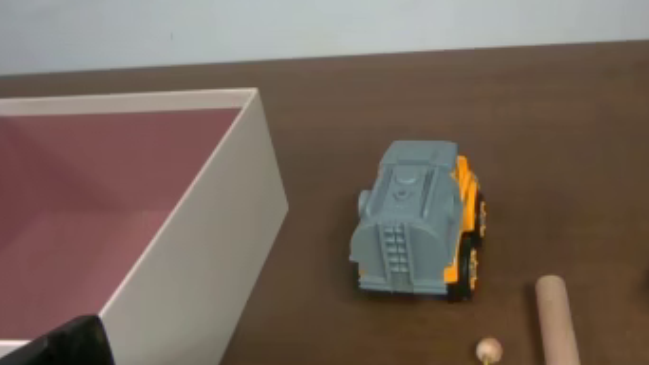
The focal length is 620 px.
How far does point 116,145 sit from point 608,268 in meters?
0.32

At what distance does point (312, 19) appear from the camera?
2.079 ft

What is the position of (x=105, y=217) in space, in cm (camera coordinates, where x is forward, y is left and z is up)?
(45.7, 15.0, -2.3)

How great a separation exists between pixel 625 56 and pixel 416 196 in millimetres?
347

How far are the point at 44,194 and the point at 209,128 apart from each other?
147mm

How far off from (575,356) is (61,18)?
63.0 centimetres

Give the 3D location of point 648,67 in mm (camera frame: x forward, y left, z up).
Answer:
(503, -285, 100)

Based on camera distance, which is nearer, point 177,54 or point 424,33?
point 424,33

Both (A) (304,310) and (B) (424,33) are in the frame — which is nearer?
(A) (304,310)

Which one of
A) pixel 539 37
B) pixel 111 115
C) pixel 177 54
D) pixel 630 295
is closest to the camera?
pixel 630 295

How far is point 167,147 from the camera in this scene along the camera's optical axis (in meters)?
0.42

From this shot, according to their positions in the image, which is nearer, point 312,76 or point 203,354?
point 203,354

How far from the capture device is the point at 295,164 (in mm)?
474

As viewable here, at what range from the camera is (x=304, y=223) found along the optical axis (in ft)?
1.35

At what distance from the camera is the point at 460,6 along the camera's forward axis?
0.59m

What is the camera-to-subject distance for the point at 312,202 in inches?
16.90

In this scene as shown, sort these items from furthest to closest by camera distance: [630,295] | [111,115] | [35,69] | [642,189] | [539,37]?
[35,69] → [539,37] → [111,115] → [642,189] → [630,295]

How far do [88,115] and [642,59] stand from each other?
452 mm

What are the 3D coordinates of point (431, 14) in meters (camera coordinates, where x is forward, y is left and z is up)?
(0.603, -0.109, 0.170)

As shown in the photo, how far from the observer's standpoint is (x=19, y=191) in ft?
1.51

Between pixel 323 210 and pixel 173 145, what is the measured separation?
0.348 ft

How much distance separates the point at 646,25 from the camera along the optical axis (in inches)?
22.05

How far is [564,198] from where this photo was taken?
0.38 m
